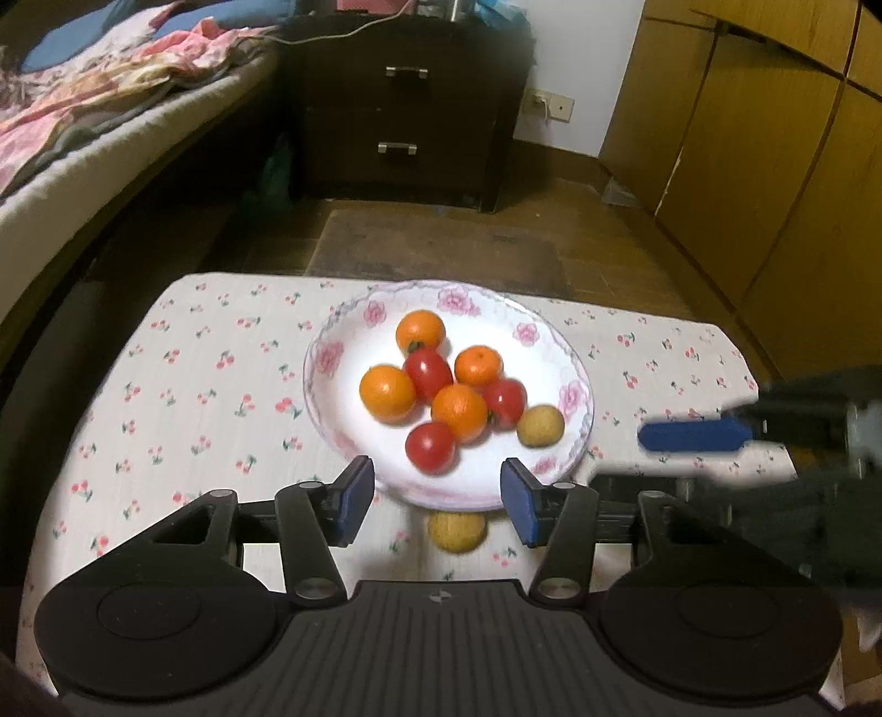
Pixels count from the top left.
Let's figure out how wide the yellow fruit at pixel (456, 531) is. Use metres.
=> Around 0.031 metres
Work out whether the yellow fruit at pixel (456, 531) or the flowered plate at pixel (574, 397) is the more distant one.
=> The flowered plate
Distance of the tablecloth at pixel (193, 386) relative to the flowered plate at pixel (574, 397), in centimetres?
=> Around 26.2 centimetres
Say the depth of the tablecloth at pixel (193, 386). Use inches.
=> Around 9.9 inches
